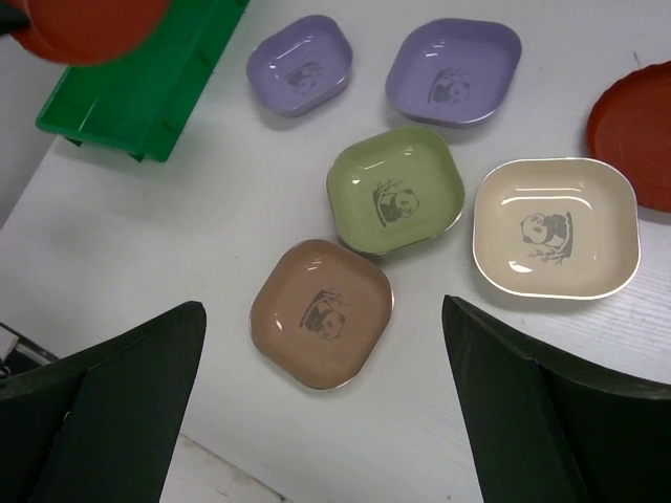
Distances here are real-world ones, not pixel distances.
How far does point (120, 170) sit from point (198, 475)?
462mm

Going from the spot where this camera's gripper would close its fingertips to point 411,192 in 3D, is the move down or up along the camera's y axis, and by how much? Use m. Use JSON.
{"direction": "up", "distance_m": 0.092}

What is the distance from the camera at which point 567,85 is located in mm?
467

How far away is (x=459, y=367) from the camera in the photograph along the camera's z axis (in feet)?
0.426

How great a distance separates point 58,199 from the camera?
0.669m

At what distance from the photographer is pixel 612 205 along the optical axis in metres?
0.400

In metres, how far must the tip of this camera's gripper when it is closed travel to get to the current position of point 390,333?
0.304

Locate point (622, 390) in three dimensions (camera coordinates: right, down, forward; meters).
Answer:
(0.045, 0.022, 0.065)

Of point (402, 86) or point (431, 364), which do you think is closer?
point (431, 364)

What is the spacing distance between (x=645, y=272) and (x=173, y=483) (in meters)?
0.533

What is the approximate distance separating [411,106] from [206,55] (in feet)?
1.096

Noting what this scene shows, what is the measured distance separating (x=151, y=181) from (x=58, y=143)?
0.247m

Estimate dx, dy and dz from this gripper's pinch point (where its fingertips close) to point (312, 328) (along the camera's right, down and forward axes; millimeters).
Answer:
(-22, 64, 316)

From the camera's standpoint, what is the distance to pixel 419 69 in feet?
1.724

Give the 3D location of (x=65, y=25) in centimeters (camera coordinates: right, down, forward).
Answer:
(-23.4, -19.7, 35.2)

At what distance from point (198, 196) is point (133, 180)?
131 millimetres

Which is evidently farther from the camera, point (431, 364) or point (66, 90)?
point (66, 90)

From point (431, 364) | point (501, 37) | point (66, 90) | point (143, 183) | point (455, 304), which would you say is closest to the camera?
point (455, 304)

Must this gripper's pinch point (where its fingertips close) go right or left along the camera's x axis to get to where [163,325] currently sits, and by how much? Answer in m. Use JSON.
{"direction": "left", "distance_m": 0.044}

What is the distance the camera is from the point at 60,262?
62.2 cm

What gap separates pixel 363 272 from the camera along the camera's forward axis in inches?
17.91

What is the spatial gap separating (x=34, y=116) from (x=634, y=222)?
0.904m

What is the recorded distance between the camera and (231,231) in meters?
0.544

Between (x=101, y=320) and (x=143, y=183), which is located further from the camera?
(x=143, y=183)

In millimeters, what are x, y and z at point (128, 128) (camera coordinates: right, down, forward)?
(-341, -206, 670)

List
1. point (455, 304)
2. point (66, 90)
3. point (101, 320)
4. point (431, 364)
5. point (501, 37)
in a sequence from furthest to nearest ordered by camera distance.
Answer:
point (66, 90)
point (101, 320)
point (501, 37)
point (431, 364)
point (455, 304)

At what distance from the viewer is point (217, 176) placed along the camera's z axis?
0.581 m
